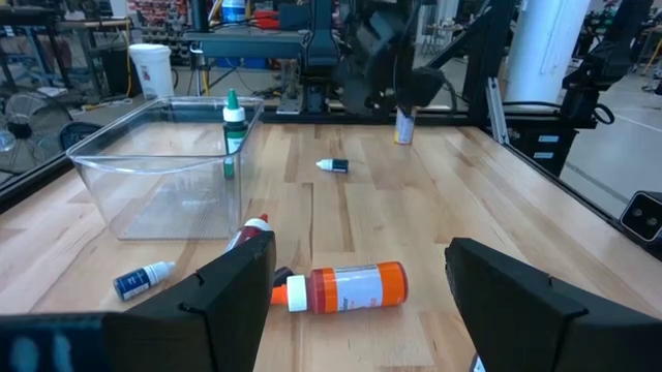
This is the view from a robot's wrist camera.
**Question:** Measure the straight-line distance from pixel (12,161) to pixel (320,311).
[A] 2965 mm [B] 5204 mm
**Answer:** A

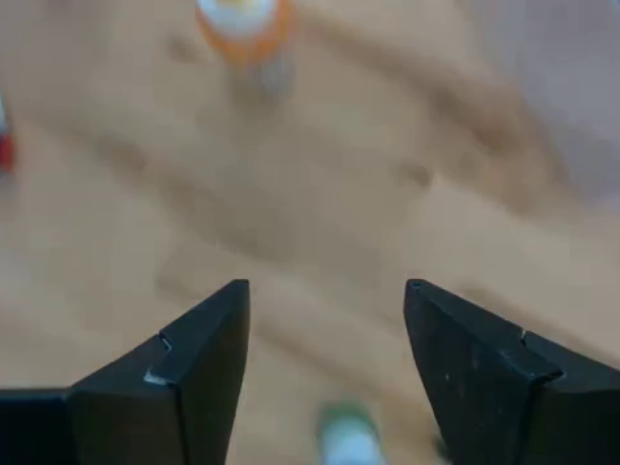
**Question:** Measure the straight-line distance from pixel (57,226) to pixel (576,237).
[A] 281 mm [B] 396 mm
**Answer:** A

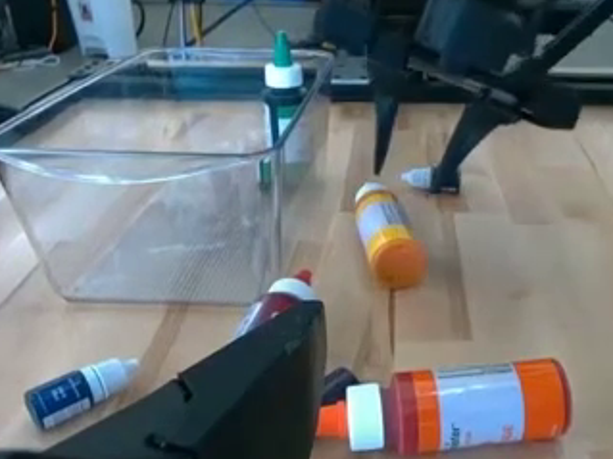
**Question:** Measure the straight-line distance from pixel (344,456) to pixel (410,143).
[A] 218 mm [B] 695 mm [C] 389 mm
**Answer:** C

